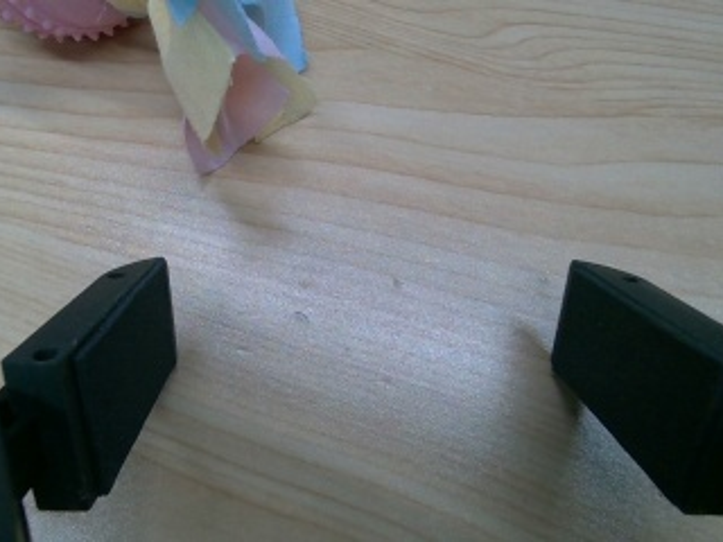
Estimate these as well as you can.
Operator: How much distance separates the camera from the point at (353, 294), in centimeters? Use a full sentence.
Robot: The point at (353, 294) sits 10.7 cm from the camera.
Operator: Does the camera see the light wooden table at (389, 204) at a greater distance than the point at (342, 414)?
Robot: yes
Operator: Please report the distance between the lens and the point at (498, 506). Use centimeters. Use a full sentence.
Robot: The camera is separated from the point at (498, 506) by 9.0 cm.
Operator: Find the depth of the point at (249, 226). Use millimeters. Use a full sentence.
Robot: From where the picture was taken, the point at (249, 226) is about 113 mm away.
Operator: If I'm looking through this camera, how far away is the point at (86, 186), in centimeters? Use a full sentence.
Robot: The z-distance from the camera to the point at (86, 186) is 11.5 cm.
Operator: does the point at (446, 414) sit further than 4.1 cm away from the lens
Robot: yes
